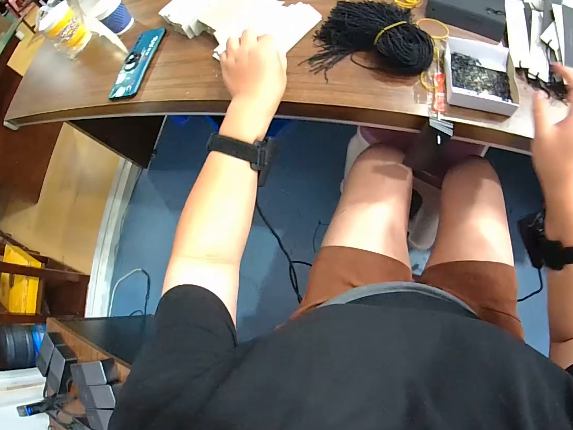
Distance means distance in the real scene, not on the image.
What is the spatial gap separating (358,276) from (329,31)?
37.5 cm

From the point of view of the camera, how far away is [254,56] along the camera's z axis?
1.187ft

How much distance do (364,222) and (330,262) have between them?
0.08m

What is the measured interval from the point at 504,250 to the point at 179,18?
69.1 centimetres

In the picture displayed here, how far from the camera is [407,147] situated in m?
0.51

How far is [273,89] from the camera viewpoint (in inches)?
14.78

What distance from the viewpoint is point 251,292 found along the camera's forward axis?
115.1 centimetres

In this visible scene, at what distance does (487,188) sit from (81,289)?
1.61 m

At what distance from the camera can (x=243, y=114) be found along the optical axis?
371 mm

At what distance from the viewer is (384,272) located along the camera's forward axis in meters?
0.48

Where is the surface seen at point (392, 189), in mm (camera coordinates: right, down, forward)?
(170, -41, 498)

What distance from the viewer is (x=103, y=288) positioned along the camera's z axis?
4.114 feet

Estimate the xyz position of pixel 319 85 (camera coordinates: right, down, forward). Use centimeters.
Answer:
(4.1, -17.6, 41.3)

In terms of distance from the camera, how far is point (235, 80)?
1.216 ft

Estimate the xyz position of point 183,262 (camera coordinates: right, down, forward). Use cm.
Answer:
(-11.3, 5.1, 33.7)

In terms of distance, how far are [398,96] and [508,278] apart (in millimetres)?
337

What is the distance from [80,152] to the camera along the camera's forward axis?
4.852 ft
